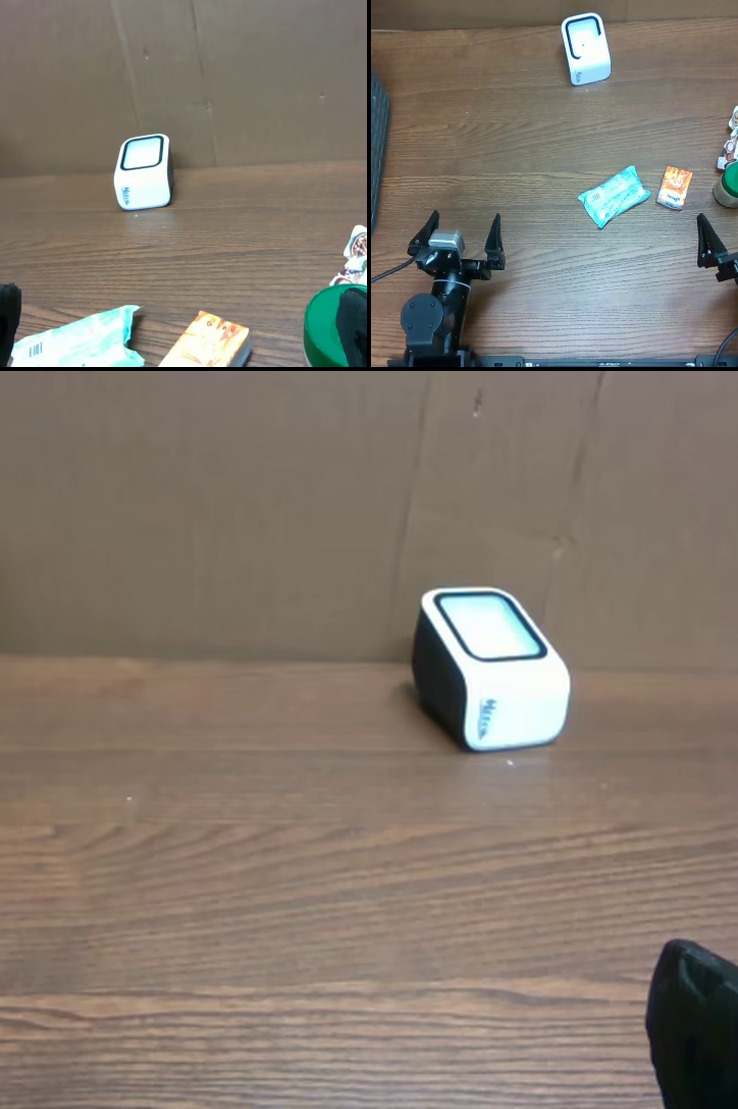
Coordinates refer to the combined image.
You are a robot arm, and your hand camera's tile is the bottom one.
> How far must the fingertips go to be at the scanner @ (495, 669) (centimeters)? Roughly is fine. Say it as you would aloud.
Forty-three centimetres
